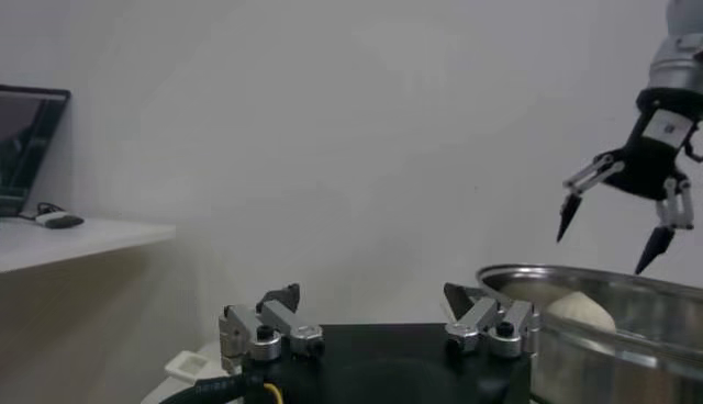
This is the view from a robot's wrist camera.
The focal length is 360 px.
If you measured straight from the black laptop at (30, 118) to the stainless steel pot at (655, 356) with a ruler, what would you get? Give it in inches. ~36.5 in
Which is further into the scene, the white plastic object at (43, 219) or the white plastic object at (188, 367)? the white plastic object at (43, 219)
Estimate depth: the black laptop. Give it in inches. ~25.5 in
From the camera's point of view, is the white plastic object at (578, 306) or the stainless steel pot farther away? the white plastic object
